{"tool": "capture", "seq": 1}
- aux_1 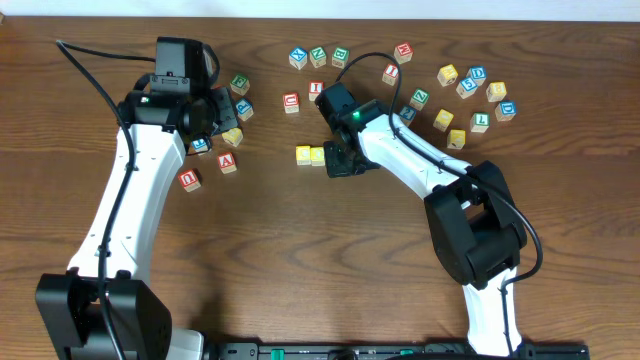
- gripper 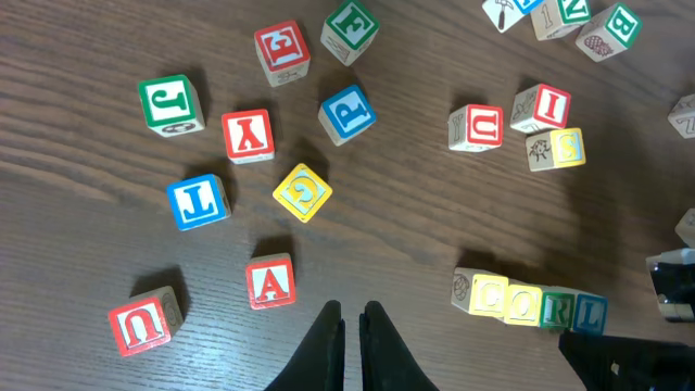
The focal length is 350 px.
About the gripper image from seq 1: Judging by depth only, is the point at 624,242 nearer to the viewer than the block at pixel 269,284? Nope.
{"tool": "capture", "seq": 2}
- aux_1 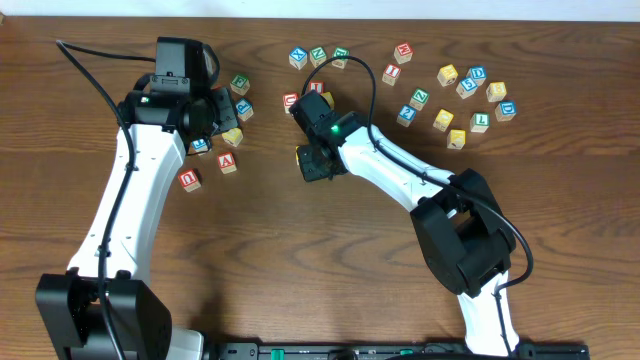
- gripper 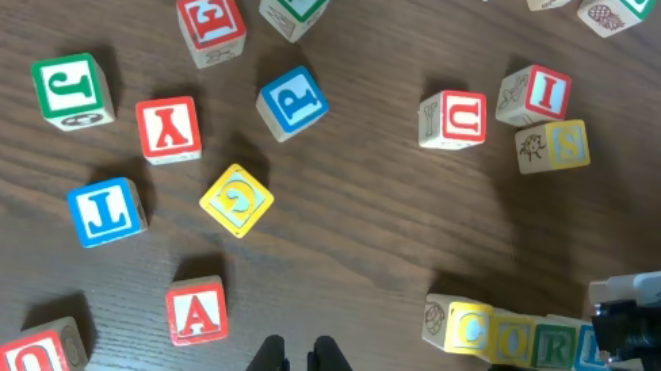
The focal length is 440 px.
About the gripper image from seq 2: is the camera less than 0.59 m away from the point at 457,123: Yep.
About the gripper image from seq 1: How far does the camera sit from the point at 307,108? 0.271 m.
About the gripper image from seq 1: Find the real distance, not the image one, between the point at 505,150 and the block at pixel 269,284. 0.222 m.
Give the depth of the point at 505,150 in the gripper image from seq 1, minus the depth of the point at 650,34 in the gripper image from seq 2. -0.056 m.
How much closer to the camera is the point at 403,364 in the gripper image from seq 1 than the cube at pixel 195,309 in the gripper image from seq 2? 0.160 m.
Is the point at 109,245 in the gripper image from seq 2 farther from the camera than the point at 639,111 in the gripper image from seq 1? Nope.
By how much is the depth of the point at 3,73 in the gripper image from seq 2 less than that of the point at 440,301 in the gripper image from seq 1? 0.054 m.
